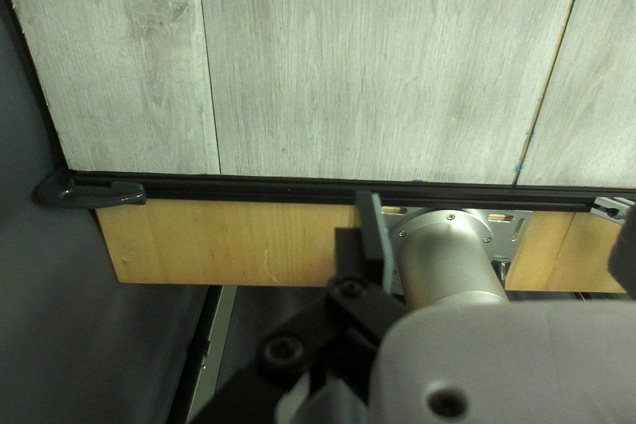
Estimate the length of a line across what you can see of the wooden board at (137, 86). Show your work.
Actual size ≈ 15.5 cm
Opposite edges: (42, 86), (209, 86)
Apparent size = 209 - 42 = 167 px
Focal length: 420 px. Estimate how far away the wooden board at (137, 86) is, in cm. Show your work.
Distance = focal length * actual size / apparent size = 420 * 15.5 / 167 = 39.0 cm
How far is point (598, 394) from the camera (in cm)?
6.5
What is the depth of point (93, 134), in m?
0.418
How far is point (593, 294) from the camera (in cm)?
54.6
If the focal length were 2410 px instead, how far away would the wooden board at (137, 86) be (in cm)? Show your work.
Distance = focal length * actual size / apparent size = 2410 * 15.5 / 167 = 223.7 cm
